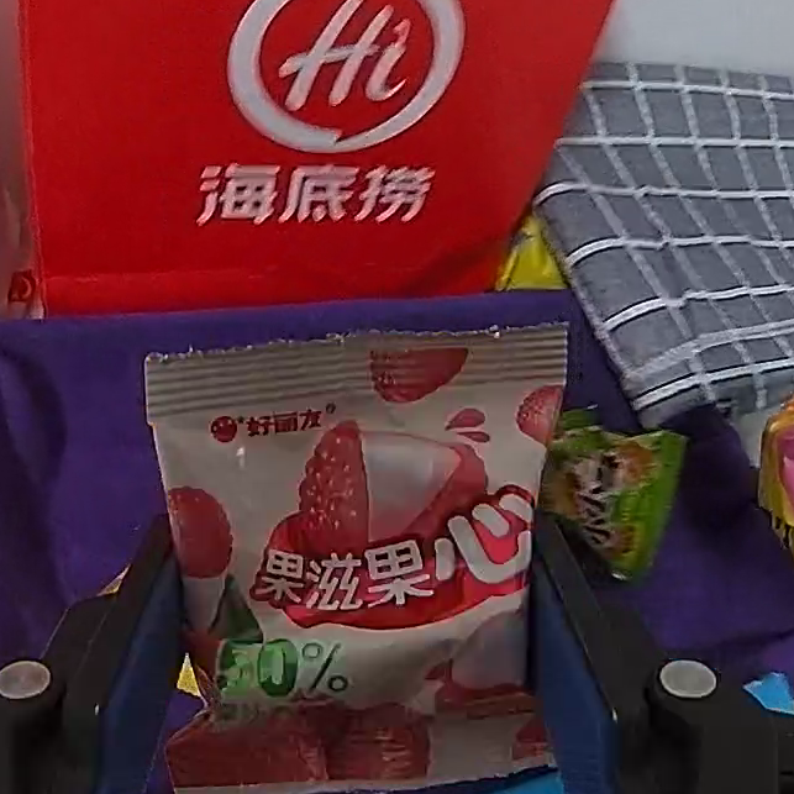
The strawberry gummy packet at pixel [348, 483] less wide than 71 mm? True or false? true
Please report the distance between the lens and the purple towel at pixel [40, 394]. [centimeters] around 29.1 cm
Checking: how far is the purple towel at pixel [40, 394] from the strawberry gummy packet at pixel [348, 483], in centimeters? around 22.2 cm
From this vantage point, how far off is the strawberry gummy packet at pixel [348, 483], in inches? around 4.2 in
